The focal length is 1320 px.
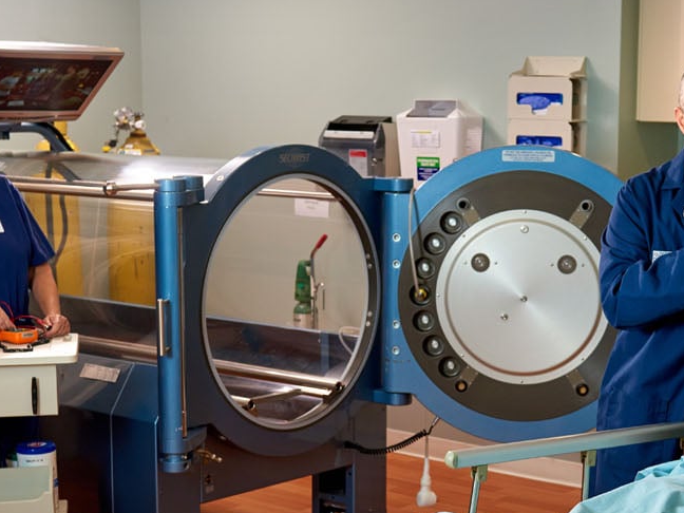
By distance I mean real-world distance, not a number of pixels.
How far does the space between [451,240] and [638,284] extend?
4.11 ft

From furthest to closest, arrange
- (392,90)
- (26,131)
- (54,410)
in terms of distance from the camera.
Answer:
(392,90) → (26,131) → (54,410)

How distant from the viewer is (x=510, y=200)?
3.39 m

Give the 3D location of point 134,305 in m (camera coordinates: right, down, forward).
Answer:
(-0.56, 0.13, 3.65)

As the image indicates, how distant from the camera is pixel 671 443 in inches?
96.2

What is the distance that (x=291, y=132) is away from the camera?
5.62 meters

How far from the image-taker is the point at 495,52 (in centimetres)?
495

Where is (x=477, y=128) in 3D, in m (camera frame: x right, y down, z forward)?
(0.51, -0.49, 4.95)

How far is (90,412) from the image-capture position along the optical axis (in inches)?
141

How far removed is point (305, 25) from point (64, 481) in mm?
2476

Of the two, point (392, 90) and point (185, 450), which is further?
point (392, 90)

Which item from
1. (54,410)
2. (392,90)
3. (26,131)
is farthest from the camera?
(392,90)

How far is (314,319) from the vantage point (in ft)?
12.4

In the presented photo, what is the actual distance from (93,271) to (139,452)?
60 cm

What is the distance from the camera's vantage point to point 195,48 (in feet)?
19.4

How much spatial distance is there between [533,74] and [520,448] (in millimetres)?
2886

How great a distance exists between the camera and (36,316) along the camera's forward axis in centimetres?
389

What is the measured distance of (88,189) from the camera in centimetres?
357

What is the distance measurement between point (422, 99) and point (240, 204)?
2.01 m

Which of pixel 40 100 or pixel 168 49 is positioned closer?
pixel 40 100

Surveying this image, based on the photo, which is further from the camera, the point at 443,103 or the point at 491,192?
the point at 443,103

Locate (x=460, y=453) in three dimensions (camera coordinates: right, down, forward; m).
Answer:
(0.19, 0.32, 2.11)

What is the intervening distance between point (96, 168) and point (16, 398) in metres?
1.01
